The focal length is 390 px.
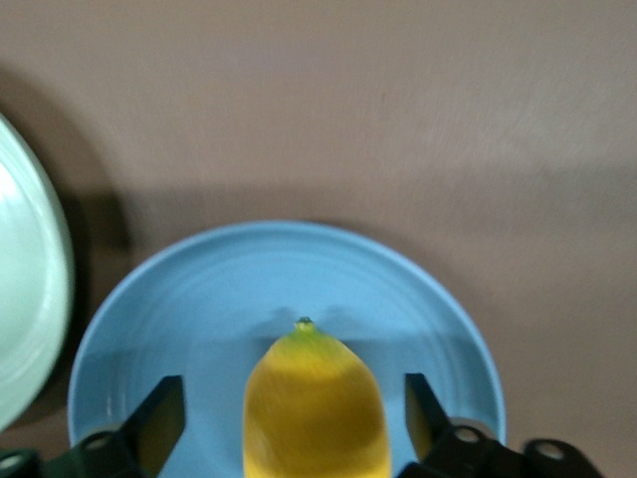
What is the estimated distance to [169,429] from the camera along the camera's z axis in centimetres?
13.5

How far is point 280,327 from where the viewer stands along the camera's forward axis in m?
0.196

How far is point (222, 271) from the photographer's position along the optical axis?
0.187 metres

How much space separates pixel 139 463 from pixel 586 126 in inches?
8.67

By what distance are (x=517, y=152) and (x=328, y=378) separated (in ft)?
0.438

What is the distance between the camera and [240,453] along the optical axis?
0.210 metres

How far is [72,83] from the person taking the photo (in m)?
0.189

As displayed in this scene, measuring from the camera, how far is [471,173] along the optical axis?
18.2cm

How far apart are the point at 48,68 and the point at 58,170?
0.164ft

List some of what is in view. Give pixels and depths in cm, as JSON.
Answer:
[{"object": "blue plate", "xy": [199, 299], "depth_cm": 19.2}, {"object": "lemon", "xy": [314, 408], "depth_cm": 14.3}]

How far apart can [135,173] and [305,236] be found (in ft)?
0.303

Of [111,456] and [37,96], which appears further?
[37,96]

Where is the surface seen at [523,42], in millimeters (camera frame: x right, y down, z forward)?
(91, -89, 172)

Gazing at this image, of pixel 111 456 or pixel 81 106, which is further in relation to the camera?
pixel 81 106

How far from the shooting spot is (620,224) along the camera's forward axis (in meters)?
0.181

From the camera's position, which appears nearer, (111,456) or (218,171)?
(111,456)

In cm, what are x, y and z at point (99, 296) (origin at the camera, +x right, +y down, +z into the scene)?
(-12.0, 3.0, 20.7)

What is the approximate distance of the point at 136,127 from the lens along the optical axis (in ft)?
0.624
